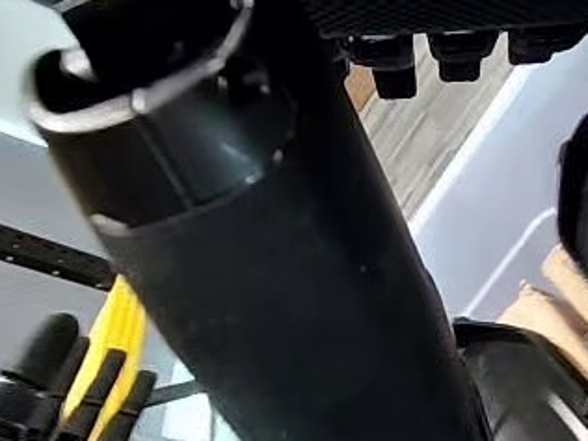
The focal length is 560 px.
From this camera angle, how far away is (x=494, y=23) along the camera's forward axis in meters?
0.071

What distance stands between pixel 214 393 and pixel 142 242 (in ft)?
0.069

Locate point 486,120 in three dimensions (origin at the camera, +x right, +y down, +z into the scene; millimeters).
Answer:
(134, -72, 380)

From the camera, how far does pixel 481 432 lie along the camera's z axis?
0.080 metres

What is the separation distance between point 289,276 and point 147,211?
1.5 centimetres

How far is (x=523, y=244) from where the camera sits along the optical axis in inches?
15.50

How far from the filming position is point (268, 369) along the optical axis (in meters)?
0.064

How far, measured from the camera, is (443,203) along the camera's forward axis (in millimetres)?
398

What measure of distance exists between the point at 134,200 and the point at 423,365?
38 millimetres

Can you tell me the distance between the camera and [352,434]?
69mm

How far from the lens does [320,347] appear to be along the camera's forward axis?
0.209ft

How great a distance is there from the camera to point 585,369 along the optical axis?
283 mm

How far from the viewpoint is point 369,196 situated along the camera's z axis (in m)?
0.064

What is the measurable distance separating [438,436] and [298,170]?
4.1 cm

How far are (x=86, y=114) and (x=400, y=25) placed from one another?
0.129ft

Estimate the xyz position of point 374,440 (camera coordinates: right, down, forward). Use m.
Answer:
(0.010, 0.027, 0.069)

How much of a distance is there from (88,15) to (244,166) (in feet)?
0.061

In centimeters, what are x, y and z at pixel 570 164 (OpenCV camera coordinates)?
(16.7, -3.5, 32.0)
